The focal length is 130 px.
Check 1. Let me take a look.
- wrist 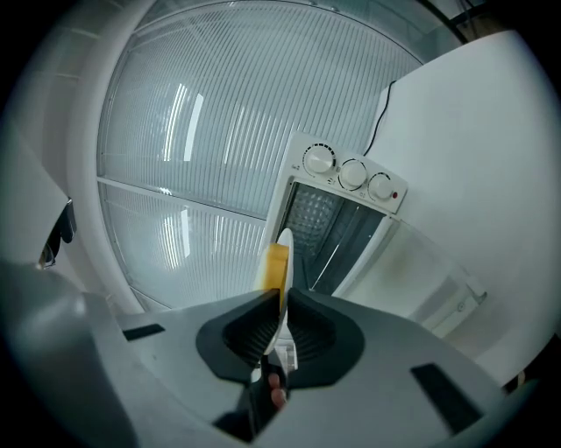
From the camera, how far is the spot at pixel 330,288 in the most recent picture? About 362mm.
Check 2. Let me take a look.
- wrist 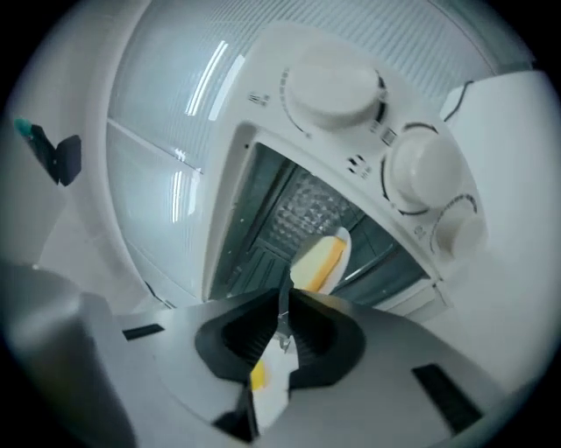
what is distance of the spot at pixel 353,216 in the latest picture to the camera Roughly 304mm.
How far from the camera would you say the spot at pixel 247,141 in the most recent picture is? The spot at pixel 247,141 in the most recent picture sits about 73mm away.
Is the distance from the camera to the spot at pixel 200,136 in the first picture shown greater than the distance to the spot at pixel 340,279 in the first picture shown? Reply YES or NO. YES
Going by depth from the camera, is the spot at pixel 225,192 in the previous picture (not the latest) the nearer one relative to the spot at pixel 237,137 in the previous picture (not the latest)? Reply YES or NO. NO
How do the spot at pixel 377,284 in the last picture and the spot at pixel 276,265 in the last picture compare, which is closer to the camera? The spot at pixel 377,284 in the last picture is the nearer one.
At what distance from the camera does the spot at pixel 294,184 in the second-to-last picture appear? I'd say 226mm.
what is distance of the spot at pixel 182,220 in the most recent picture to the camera Roughly 527mm from the viewpoint.
